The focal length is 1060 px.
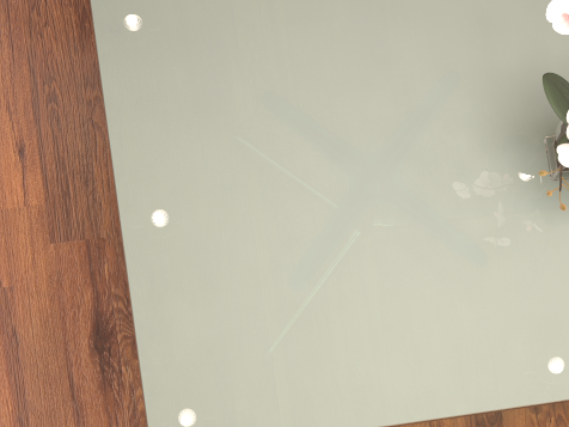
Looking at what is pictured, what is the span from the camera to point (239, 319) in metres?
1.95

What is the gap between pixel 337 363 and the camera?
1929 mm

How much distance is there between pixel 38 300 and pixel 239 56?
0.84 m

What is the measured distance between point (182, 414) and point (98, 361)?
634 millimetres

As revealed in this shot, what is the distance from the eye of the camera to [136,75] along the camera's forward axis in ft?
6.75

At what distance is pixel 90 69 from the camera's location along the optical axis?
8.72 feet

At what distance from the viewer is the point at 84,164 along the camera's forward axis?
8.55 feet

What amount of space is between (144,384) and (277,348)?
0.25 metres

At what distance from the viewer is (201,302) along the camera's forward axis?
77.2 inches

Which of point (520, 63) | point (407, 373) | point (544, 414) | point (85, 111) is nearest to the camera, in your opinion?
point (407, 373)

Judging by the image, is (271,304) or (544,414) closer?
(271,304)

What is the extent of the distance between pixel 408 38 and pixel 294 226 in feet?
1.38

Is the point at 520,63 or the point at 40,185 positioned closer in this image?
the point at 520,63

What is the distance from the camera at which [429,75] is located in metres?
2.05

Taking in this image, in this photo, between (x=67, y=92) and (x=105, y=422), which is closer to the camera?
(x=105, y=422)

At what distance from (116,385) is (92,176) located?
0.50 m

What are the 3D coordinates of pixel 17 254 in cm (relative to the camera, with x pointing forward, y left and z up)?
(256, 62, -10)

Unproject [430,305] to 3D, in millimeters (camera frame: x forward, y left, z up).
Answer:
(1952, -271, -169)

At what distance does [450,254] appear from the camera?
6.47 ft

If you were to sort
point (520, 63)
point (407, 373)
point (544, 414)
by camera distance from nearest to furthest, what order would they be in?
point (407, 373) → point (520, 63) → point (544, 414)

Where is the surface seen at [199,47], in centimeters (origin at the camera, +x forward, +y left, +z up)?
(207, 15, 30)

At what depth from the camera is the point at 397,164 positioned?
2.01 m

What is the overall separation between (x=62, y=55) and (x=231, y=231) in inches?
35.1
